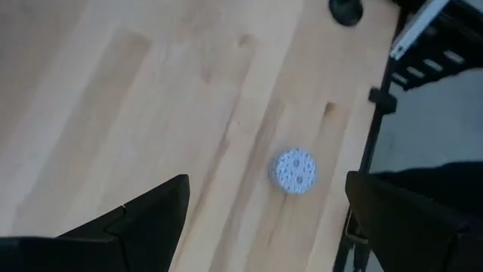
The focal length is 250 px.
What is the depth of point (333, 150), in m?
0.40
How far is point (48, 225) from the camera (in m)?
0.28
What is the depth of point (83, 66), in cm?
31.5
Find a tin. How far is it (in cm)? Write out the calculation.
Location: (293, 170)
Opposite edges: (275, 156), (313, 184)
Size in the image = sqrt((313 - 275)^2 + (184 - 156)^2) = 47 px
Actual size: about 6.5 cm
Distance = focal length * actual size / size in the image = 250 * 6.5 / 47 = 34.6 cm
